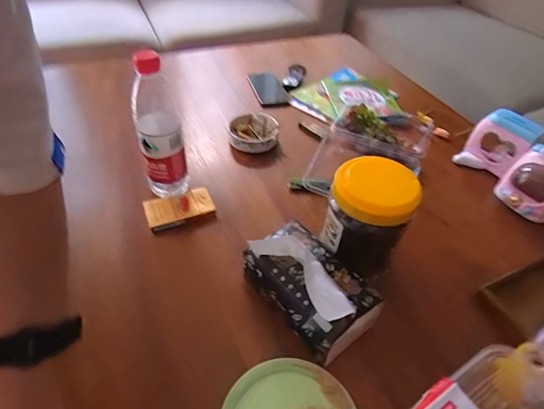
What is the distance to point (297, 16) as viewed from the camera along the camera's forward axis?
1377 mm

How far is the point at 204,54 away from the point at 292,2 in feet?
2.197

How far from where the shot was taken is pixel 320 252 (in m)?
0.438

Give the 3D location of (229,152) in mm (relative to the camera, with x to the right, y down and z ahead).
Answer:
(-79, -94, 669)

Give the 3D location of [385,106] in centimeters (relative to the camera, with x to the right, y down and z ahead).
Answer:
(23.9, -20.6, 76.7)

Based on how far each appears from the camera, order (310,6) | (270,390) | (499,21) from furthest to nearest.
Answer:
(310,6) > (499,21) > (270,390)

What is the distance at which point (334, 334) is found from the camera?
381mm

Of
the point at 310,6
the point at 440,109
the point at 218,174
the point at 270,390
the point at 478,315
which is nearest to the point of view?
the point at 270,390

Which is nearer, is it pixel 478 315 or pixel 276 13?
pixel 478 315

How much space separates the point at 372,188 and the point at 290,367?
216 millimetres

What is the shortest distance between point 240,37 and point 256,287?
1.252 m

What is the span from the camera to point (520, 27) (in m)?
1.096

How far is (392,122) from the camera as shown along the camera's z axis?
74.8 centimetres

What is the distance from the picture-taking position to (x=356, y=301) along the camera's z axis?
0.398 metres

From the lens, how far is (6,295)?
0.872 ft

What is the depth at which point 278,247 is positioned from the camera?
425 millimetres

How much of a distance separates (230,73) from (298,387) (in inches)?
27.86

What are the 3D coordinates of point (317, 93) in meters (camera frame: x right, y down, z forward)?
(0.099, -0.239, 0.789)

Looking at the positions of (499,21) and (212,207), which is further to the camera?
(499,21)

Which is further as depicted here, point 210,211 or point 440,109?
point 440,109

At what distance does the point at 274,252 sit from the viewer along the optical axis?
430 mm

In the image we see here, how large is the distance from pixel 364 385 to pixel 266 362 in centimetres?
11.0

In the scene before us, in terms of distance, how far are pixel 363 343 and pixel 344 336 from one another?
0.053 metres
